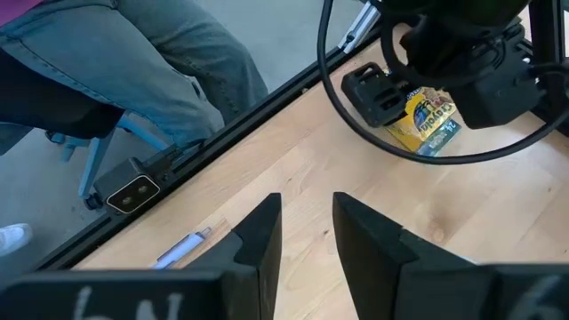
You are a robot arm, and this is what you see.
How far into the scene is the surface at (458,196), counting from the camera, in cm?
31.8
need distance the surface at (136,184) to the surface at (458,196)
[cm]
34.3
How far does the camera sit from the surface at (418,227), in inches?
12.0
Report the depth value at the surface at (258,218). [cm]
8.1
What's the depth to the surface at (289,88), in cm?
38.2
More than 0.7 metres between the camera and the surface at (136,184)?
no
